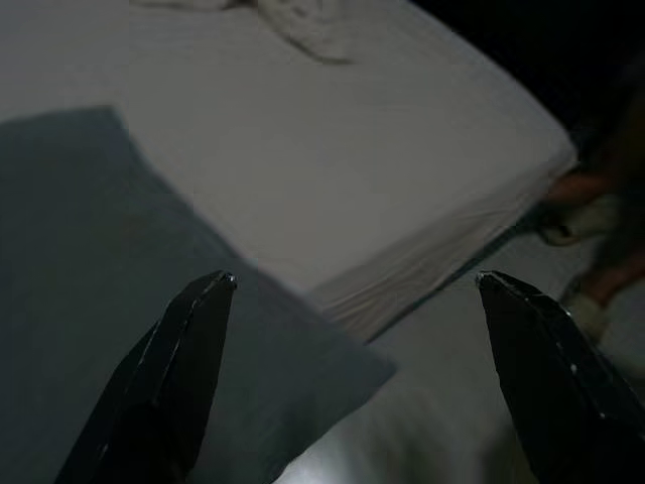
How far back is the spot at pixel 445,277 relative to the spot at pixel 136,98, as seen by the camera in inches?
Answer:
The camera's distance to the spot at pixel 445,277 is greater than its distance to the spot at pixel 136,98 by 6.2 inches.
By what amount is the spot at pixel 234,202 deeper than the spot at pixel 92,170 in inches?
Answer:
Relative to the spot at pixel 92,170, the spot at pixel 234,202 is further back by 4.4 inches.
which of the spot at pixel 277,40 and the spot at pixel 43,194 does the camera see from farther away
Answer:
Of the spot at pixel 277,40 and the spot at pixel 43,194, the one farther from the camera is the spot at pixel 277,40.
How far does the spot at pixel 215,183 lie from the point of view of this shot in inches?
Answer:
The camera is separated from the spot at pixel 215,183 by 18.8 inches.
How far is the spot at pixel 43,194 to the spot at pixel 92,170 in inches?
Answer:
The spot at pixel 43,194 and the spot at pixel 92,170 sit about 1.8 inches from each other.
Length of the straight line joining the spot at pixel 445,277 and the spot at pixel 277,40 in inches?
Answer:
The spot at pixel 277,40 lies at a distance from the spot at pixel 445,277 of about 20.0 inches.
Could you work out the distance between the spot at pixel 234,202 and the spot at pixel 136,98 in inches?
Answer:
The actual distance between the spot at pixel 234,202 and the spot at pixel 136,98 is close to 8.7 inches.
